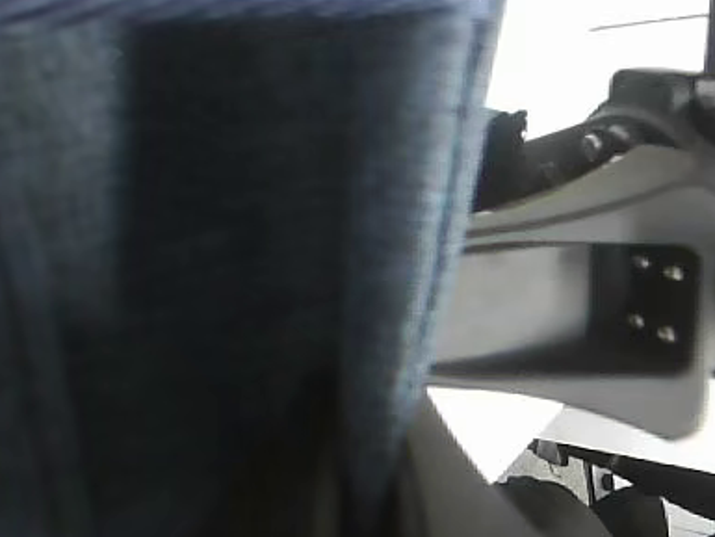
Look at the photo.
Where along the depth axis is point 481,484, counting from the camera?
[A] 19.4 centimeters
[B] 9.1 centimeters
[B] 9.1 centimeters
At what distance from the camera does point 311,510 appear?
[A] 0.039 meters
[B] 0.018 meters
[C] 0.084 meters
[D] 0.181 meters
[C] 0.084 meters
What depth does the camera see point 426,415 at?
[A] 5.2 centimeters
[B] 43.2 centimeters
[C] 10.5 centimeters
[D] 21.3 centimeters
[C] 10.5 centimeters
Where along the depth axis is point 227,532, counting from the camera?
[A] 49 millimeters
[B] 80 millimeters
[B] 80 millimeters
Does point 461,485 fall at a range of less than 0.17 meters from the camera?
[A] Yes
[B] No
[A] Yes
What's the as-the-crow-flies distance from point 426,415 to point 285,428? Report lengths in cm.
1.6 centimeters
